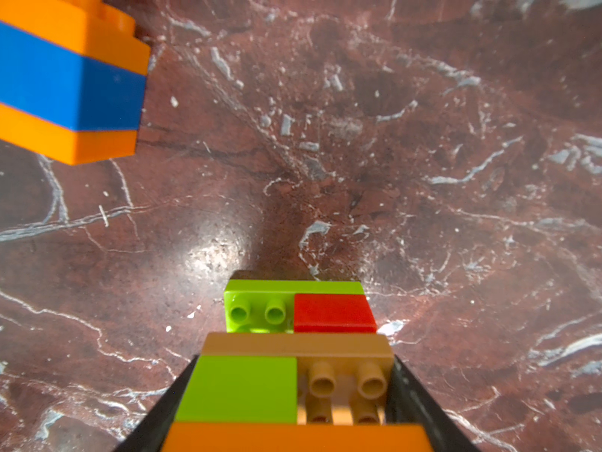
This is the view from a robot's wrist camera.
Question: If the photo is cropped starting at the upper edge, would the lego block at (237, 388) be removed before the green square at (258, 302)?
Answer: no

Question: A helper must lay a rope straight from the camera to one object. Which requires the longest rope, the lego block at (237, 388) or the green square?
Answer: the green square

